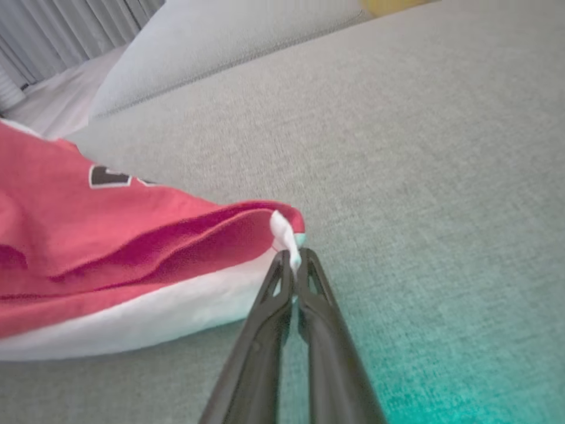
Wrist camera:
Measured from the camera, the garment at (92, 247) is 12.1 centimeters away.
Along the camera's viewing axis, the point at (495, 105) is 15.9 centimeters out.
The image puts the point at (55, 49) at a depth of 292.7 centimeters.
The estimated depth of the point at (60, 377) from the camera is 11.5 centimeters.
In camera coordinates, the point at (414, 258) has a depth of 10.9 centimeters.
